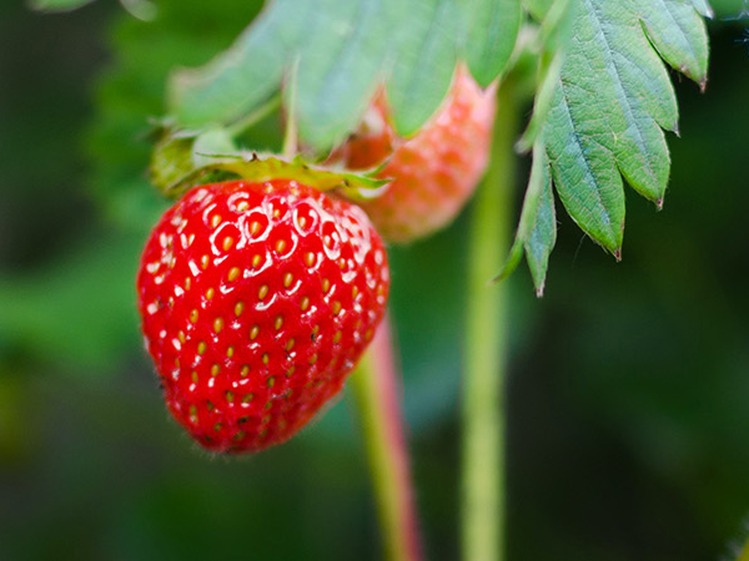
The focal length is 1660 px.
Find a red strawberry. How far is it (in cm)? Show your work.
Pixel: (259, 308)
Endpoints: (204, 444), (306, 187)
Size in pixels = √((306 − 204)² + (444 − 187)²) = 277 px
Real size ≈ 2.2 cm
Depth = focal length × real size ÷ size in pixels = 1660 × 2.2 ÷ 277 = 13.2 cm
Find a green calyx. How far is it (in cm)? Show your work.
Pixel: (246, 166)
Endpoints: (155, 155), (388, 186)
Size in pixels = √((388 − 155)² + (186 − 155)²) = 235 px
Real size ≈ 2.0 cm
Depth = focal length × real size ÷ size in pixels = 1660 × 2.0 ÷ 235 = 14.1 cm
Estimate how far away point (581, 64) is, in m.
0.121
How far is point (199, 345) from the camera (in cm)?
13.3
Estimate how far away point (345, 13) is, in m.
0.117
